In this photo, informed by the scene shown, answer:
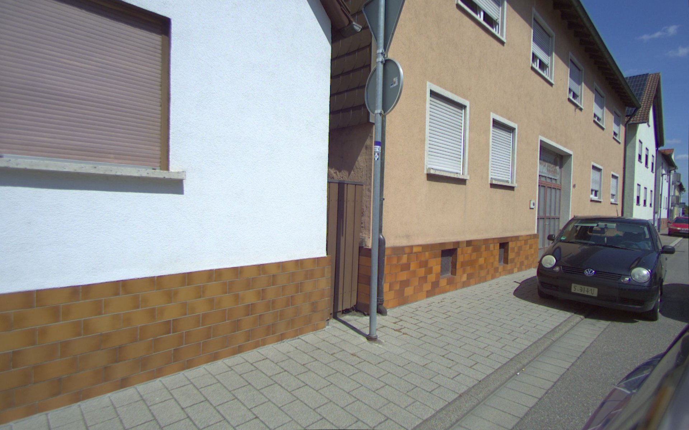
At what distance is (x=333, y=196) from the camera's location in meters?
4.45

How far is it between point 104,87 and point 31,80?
1.39 feet

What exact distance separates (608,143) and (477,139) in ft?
40.4

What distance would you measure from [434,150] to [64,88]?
4.90 m

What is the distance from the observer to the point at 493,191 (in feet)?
24.4

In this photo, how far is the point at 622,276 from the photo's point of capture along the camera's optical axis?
16.4 feet

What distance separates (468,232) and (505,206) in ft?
5.69

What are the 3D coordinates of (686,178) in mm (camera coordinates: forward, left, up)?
(54631, -53140, 4787)

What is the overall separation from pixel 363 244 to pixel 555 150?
373 inches

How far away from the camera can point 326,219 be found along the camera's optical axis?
4.21 m

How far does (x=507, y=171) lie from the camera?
810 centimetres

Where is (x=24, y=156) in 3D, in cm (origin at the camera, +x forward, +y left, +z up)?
(238, 211, 35)

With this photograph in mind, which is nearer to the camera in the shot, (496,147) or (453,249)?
(453,249)

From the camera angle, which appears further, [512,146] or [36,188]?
[512,146]

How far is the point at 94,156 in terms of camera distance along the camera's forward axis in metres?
2.64

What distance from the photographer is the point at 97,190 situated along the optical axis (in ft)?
8.52

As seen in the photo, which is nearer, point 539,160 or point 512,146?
point 512,146

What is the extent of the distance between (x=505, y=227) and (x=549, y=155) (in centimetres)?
426

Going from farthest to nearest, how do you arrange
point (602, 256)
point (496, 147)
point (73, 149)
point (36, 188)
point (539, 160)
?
point (539, 160)
point (496, 147)
point (602, 256)
point (73, 149)
point (36, 188)

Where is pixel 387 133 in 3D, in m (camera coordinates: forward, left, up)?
(4.99, -0.67, 1.05)

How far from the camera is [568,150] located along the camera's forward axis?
37.6 feet

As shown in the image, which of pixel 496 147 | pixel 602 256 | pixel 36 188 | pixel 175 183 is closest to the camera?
pixel 36 188

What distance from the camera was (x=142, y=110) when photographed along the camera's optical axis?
2.85m
